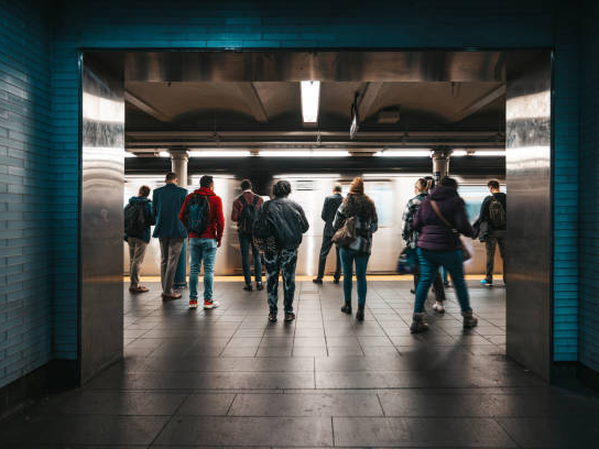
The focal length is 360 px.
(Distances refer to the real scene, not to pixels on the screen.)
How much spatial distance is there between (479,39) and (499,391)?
2.54 meters

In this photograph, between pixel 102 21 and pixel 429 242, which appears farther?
pixel 429 242

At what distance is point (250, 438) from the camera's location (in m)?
1.90

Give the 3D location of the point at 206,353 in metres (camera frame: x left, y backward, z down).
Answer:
(0.82, -3.17, 1.14)

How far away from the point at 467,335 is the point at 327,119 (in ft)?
18.0

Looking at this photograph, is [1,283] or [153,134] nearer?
[1,283]

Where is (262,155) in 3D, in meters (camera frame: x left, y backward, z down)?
(0.76, -7.39, -1.41)

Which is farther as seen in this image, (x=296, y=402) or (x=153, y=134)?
(x=153, y=134)

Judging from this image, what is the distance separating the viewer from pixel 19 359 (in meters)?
2.33

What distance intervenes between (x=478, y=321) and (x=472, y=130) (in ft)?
14.5

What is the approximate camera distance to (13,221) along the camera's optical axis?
7.56ft

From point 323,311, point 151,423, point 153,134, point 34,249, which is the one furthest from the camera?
point 153,134

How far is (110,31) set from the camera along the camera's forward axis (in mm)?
2708

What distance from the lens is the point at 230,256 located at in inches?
294

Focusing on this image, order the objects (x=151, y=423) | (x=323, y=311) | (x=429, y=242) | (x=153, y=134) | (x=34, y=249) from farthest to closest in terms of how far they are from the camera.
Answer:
1. (x=153, y=134)
2. (x=323, y=311)
3. (x=429, y=242)
4. (x=34, y=249)
5. (x=151, y=423)

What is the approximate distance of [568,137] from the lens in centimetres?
271

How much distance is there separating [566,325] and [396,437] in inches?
68.1

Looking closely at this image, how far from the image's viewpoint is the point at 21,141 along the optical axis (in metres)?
2.37

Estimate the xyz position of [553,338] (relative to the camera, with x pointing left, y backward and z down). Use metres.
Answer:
(-1.88, -2.68, 0.84)

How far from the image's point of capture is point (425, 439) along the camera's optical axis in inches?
74.4

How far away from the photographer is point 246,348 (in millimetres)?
3298

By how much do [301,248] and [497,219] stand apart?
3.63 metres

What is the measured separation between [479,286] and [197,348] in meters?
4.97
